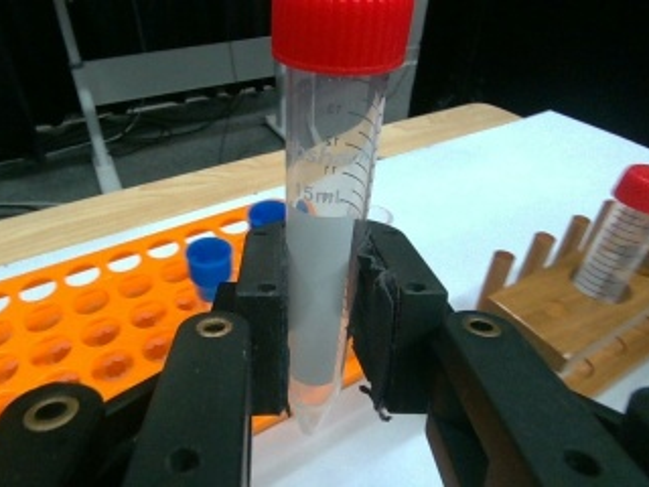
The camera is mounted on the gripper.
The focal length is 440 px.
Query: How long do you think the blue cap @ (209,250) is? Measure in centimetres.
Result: It comes to about 2.3 centimetres.
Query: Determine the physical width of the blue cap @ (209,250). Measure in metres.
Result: Something like 0.014 metres.
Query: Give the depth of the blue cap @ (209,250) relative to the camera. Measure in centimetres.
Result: Estimated at 15.4 centimetres.
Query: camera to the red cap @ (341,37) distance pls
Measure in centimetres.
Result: I'd say 5.3 centimetres.
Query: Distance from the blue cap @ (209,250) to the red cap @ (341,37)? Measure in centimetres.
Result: 10.9 centimetres
